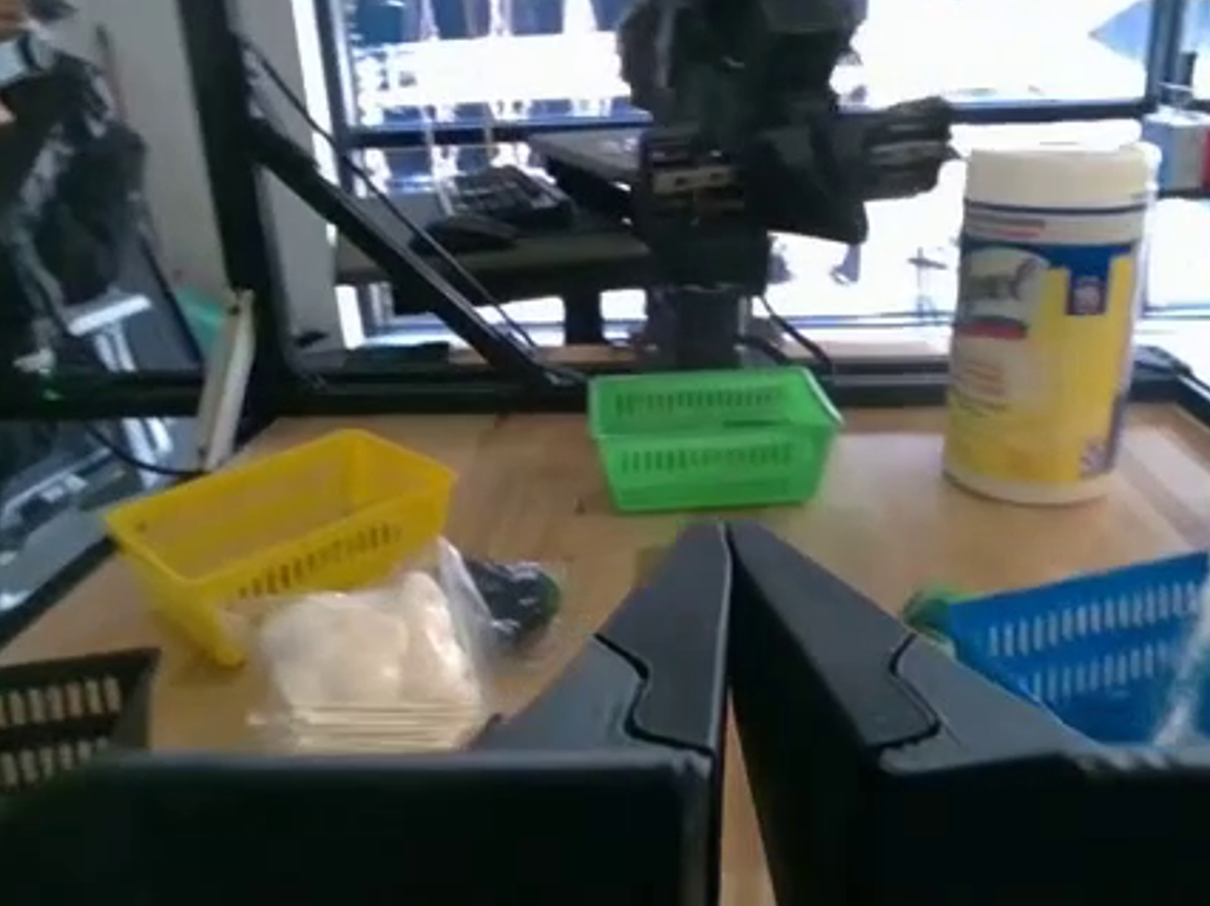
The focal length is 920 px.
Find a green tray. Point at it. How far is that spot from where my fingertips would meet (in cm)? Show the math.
Where the fingertips would meet: pixel (737, 550), depth ≈ 10.9 cm
Green tray: pixel (717, 435), depth ≈ 55.5 cm
Forward = object depth − fingertip depth = 55.5 − 10.9 = 44.6 cm
Right of the fingertips ≈ 3.1 cm
Down from the fingertips ≈ 0.7 cm
Distance = √(forward² + right² + down²) = √(44.6² + 3.1² + 0.7²) = 44.7 cm
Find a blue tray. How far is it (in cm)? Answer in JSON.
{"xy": [1075, 640], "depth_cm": 37.8}
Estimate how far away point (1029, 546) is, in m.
0.514
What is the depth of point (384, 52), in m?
3.319
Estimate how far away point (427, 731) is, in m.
0.365
